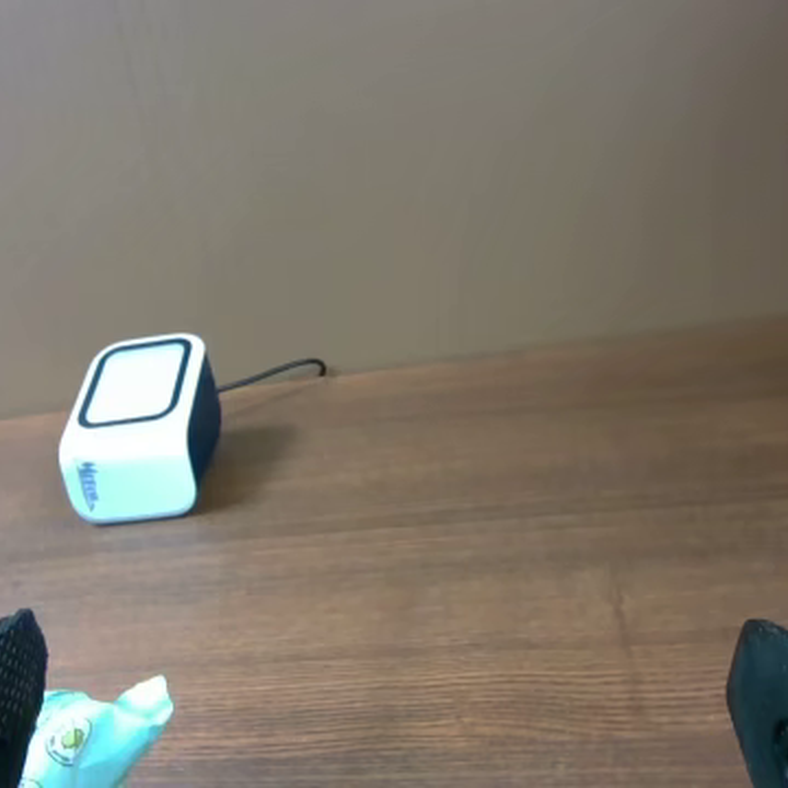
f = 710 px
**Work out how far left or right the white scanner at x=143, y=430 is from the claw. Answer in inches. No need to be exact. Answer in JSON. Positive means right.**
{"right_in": -6}

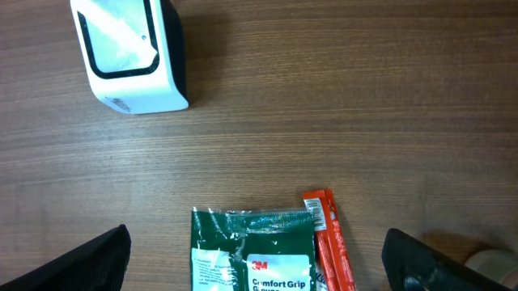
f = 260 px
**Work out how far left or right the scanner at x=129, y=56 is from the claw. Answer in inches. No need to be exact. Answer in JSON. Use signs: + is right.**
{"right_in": -5}

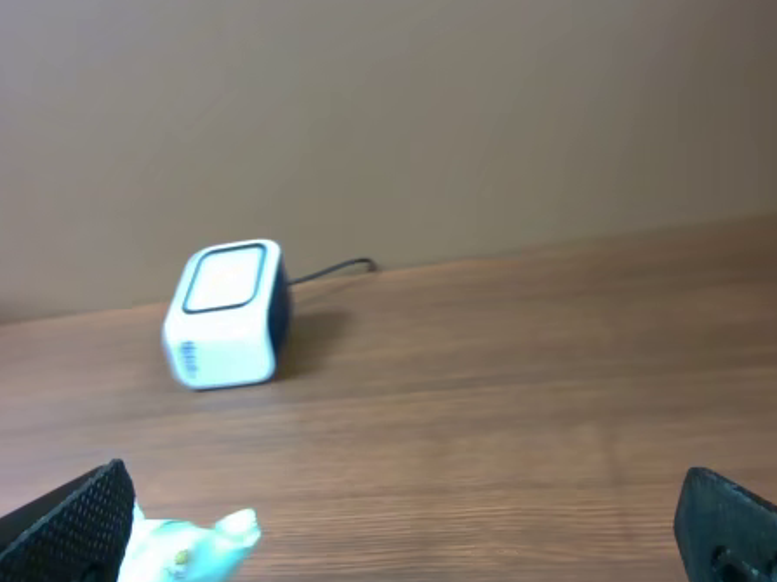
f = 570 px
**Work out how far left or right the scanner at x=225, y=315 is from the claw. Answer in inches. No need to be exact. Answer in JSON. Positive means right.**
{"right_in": -6}

